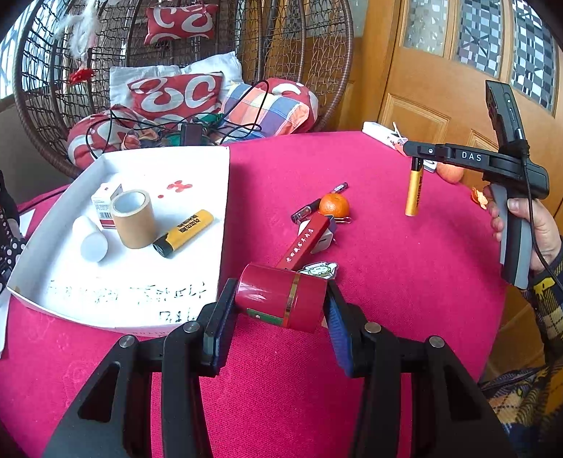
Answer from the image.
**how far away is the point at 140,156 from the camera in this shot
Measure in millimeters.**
The camera is 322 millimeters from the point at 140,156.

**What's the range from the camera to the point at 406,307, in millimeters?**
Maybe 202 millimeters.

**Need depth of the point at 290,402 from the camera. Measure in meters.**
Maybe 0.128 meters.

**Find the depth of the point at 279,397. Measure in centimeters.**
13.1 centimeters or so.

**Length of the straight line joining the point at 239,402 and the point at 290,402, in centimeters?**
About 3.7 centimeters, straight-line.

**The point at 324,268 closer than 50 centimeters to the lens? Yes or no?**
yes

